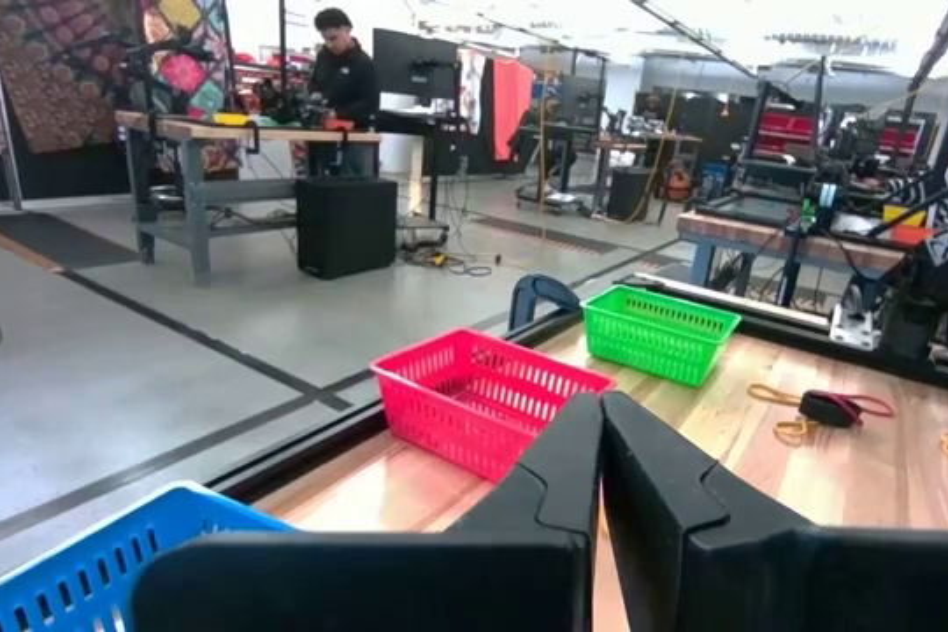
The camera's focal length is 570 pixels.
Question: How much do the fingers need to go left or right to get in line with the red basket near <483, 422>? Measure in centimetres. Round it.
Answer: Something like 5 cm left.

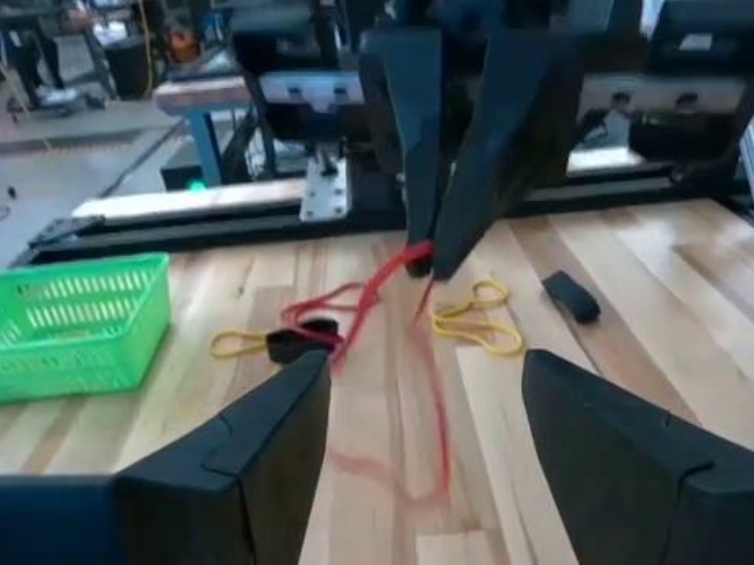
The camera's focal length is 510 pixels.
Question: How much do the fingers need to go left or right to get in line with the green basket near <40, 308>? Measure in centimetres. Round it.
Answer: Something like 31 cm left.

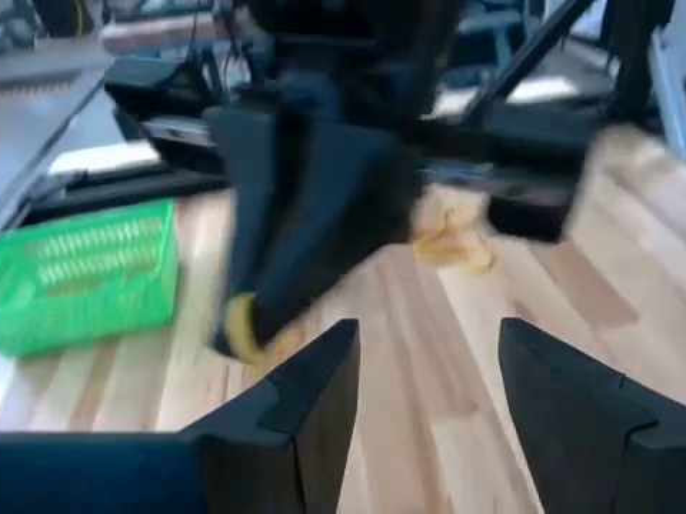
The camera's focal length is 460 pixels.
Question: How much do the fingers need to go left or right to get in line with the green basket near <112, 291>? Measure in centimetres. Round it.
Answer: Something like 22 cm left.

